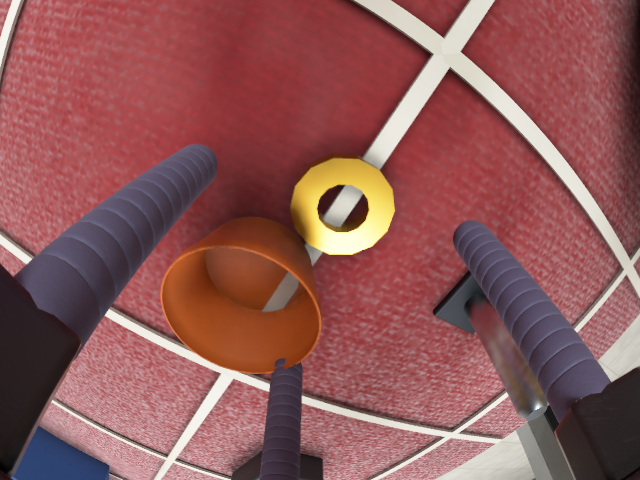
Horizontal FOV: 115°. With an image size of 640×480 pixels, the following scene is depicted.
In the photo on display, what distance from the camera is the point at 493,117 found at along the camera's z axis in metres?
0.144

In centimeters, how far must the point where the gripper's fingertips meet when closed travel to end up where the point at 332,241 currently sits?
2.6

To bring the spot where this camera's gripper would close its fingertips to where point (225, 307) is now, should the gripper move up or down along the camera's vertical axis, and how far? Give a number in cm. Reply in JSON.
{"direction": "down", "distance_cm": 3.1}

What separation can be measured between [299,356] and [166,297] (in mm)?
73

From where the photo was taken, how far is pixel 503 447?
6.558 feet

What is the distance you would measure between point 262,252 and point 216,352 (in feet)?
0.252

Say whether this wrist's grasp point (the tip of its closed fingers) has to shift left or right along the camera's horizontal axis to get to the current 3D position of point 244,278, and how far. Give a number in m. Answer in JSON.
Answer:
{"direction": "left", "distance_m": 0.045}

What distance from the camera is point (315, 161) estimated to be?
0.153 meters

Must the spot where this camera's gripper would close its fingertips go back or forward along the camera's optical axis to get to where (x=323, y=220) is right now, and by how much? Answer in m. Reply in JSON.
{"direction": "forward", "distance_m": 0.023}

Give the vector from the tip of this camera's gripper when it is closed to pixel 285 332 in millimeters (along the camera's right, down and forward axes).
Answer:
(-20, 42, 34)

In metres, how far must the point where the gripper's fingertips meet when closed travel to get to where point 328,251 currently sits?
0.026

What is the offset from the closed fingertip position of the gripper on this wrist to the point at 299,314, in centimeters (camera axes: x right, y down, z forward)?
(-1.2, 3.2, 3.6)

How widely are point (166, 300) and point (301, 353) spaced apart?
7.3 cm

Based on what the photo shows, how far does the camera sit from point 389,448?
0.299 m

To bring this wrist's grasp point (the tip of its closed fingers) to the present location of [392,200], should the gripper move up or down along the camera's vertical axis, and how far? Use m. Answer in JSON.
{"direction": "up", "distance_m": 0.030}

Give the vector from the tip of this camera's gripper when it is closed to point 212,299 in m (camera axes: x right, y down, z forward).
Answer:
(-0.065, 0.025, 0.041)

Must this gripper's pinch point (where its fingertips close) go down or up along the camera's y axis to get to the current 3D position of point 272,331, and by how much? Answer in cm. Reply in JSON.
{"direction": "down", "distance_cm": 4.3}

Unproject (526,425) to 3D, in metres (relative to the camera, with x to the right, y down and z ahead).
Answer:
(0.605, 0.544, 0.686)

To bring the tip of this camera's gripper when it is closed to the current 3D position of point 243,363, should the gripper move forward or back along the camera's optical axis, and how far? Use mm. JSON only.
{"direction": "forward", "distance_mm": 22}

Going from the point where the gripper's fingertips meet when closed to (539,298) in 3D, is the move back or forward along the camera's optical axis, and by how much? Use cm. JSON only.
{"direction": "back", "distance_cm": 6.4}
